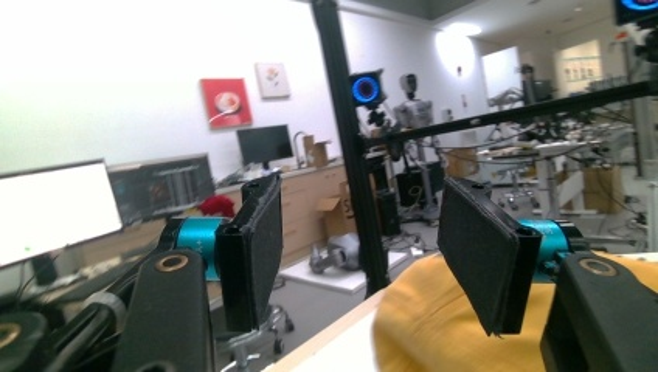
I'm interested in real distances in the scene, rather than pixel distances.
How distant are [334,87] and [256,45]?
2804 millimetres

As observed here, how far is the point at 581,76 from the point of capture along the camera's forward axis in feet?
16.453

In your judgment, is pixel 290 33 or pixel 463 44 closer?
pixel 290 33

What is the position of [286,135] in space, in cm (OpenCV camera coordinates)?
(-49.9, -58.1, 390.2)

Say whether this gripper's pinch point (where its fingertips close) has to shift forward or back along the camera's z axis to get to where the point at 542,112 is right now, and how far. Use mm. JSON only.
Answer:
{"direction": "forward", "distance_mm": 864}

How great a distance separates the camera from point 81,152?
2697 mm

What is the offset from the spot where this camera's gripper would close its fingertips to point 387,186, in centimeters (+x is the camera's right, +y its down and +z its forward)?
(73.4, 0.5, 423.5)

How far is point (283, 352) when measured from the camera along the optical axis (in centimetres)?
176.2

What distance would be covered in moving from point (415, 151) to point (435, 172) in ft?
1.564

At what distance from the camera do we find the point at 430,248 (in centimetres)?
287.6

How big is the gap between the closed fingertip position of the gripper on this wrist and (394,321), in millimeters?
121

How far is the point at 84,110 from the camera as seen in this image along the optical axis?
273.5 cm

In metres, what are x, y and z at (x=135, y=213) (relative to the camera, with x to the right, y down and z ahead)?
(-1.031, 0.146, 1.785)

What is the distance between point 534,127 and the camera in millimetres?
2073

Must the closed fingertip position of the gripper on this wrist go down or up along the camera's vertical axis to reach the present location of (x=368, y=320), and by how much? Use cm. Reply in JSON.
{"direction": "down", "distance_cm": 26.5}

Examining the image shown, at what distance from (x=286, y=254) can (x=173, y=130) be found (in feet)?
5.258

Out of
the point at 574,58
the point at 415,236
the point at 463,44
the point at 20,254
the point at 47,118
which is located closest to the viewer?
the point at 20,254

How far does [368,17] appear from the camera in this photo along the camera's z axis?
494.9 centimetres

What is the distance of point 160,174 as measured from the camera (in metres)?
1.812

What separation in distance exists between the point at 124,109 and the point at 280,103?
1677 millimetres

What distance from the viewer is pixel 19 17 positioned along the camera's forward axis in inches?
99.43

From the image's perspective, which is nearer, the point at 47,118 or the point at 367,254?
the point at 367,254

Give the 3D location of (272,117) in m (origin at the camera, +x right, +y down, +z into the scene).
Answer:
(-0.671, -0.809, 3.963)

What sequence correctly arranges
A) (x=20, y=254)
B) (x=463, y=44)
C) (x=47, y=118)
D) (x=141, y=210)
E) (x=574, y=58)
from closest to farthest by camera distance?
1. (x=20, y=254)
2. (x=141, y=210)
3. (x=47, y=118)
4. (x=574, y=58)
5. (x=463, y=44)

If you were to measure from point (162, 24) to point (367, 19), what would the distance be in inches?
113.12

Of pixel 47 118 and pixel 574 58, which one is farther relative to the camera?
pixel 574 58

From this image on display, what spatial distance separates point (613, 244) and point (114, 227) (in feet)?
9.424
